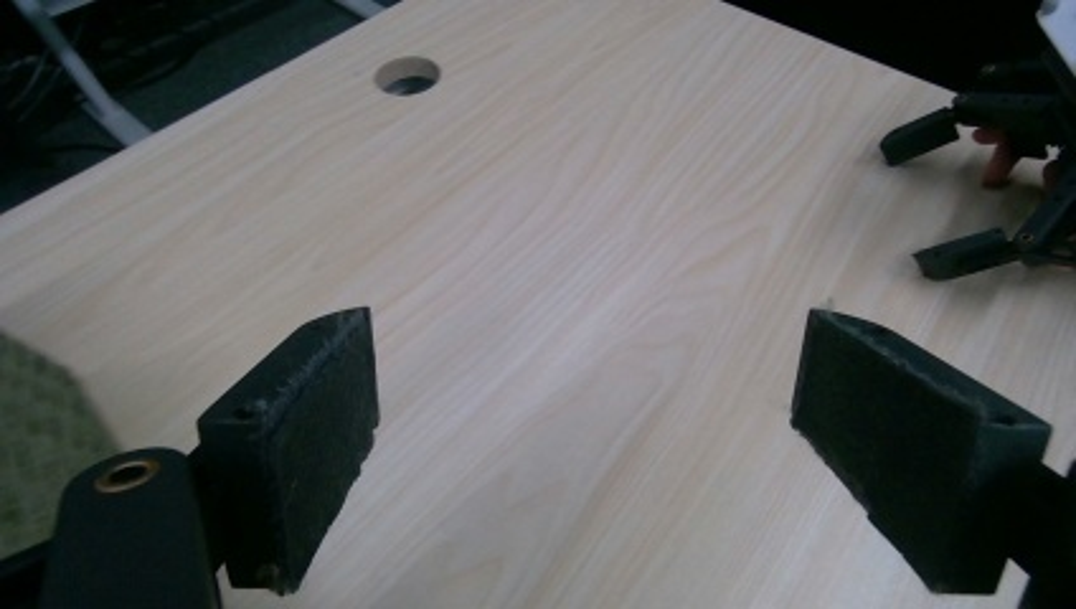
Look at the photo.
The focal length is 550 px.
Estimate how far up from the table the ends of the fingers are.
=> 15.4 cm
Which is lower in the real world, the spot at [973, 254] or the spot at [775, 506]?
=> the spot at [775, 506]
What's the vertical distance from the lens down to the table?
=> 25.3 cm
